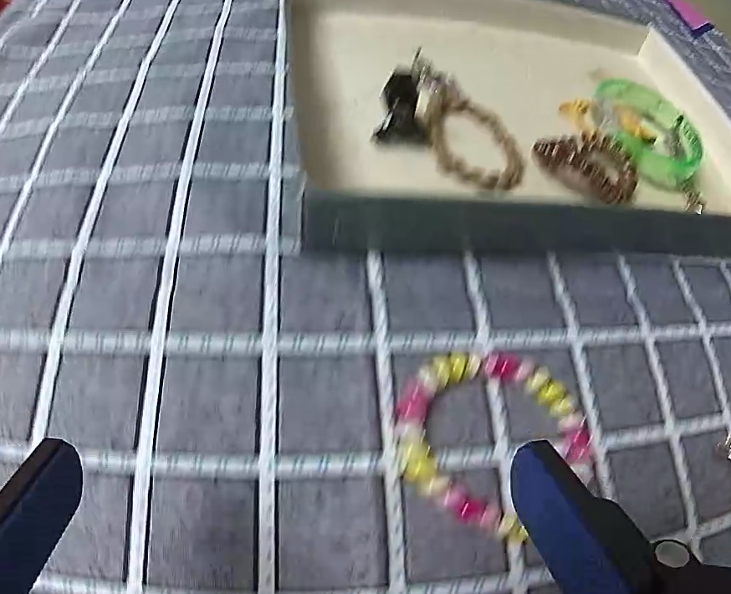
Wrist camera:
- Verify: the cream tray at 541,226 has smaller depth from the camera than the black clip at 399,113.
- Yes
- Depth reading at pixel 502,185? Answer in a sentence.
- It's roughly 6.9 inches from the lens.
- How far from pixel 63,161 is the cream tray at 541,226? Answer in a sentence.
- I'd say 6.8 inches.
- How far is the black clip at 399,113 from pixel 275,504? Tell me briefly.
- roughly 5.6 inches
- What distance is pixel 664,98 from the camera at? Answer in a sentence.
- It's 8.9 inches away.
